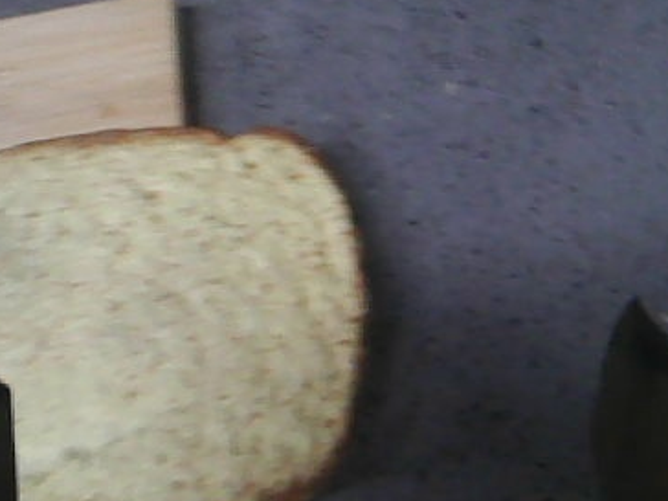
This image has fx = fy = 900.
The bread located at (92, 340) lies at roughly 9 in from the camera.
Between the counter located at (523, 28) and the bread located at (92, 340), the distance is 7 in.
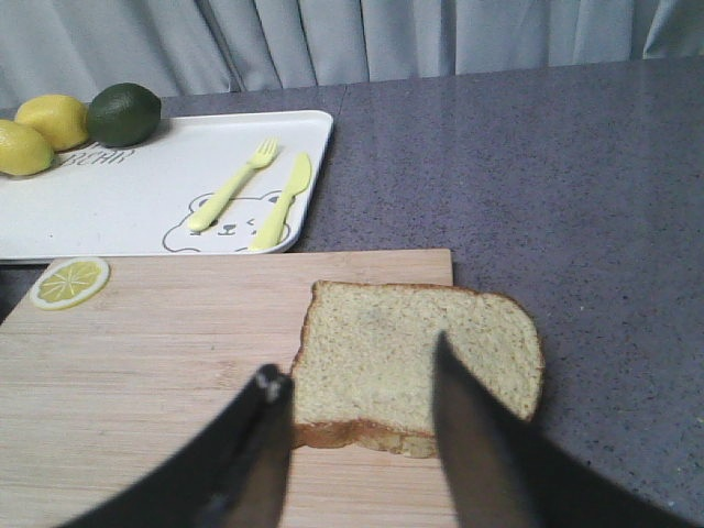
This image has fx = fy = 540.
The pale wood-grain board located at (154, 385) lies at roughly 13 in from the camera.
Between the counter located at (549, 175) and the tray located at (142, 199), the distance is 15 in.
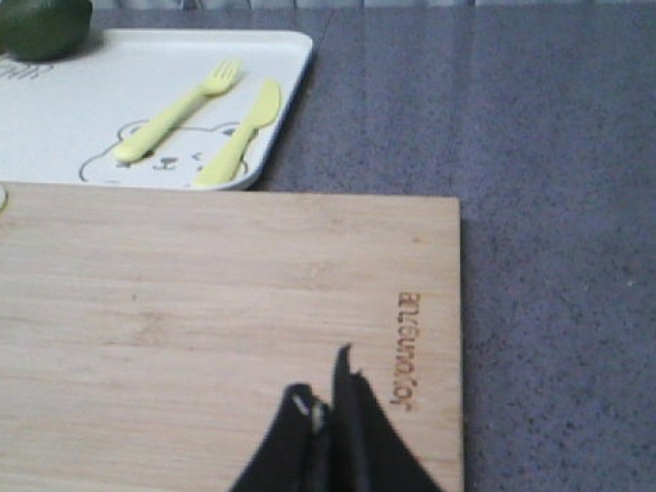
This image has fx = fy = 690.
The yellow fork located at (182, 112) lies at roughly 20 in from the camera.
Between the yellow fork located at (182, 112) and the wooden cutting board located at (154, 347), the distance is 10 in.
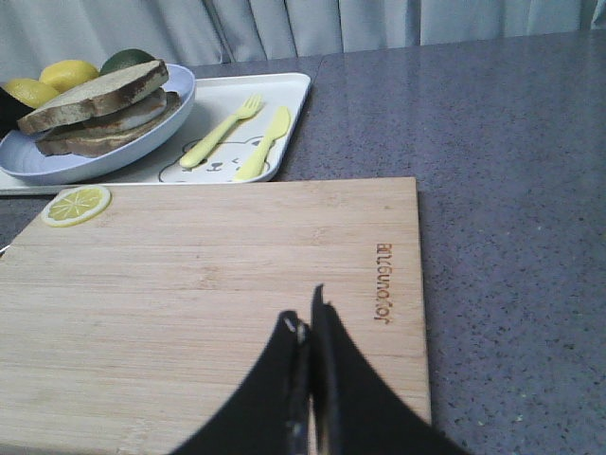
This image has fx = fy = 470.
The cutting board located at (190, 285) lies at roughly 12 in from the camera.
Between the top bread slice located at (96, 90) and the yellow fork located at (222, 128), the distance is 5 in.
